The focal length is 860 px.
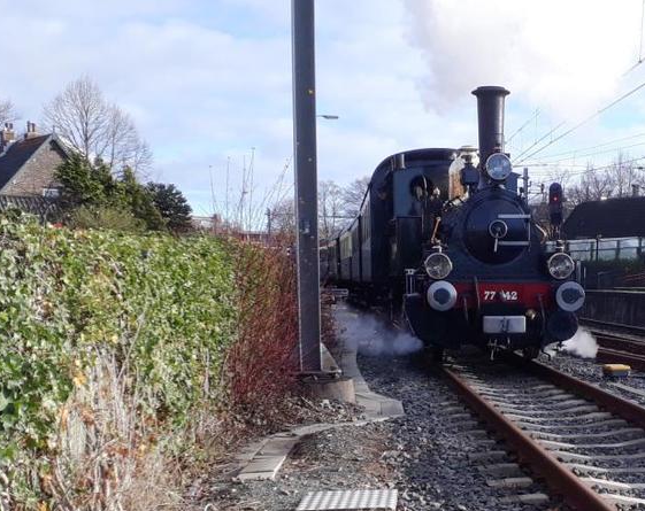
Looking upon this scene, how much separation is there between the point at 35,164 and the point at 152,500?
48268 mm

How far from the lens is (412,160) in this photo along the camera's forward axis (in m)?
15.3

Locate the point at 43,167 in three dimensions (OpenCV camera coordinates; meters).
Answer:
(-15.71, -4.89, 51.50)

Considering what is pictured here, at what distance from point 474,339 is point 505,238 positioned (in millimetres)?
1551

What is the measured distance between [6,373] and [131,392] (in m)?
2.06

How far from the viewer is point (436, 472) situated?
22.8 feet

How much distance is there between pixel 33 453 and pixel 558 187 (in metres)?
12.3

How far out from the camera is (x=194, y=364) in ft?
22.8

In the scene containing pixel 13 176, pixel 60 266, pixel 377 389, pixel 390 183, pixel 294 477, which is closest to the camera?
pixel 60 266

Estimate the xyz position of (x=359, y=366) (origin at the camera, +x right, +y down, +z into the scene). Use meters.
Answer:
(0.62, 1.88, 14.42)

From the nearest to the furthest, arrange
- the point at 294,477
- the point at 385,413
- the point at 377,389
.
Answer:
the point at 294,477, the point at 385,413, the point at 377,389

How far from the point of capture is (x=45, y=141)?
170ft

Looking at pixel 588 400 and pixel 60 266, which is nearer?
pixel 60 266

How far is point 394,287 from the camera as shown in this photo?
51.2 ft

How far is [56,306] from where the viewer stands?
4217mm

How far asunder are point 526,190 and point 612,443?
6208mm

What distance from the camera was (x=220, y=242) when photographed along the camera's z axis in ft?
30.2

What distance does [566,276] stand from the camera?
12397 mm

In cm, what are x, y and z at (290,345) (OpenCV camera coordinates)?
(-42, 120, 1156)

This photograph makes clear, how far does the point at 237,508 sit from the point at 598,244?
42145mm

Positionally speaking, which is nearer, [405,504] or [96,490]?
[96,490]

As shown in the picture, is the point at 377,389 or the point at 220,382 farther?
the point at 377,389

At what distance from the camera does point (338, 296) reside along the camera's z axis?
30.0m
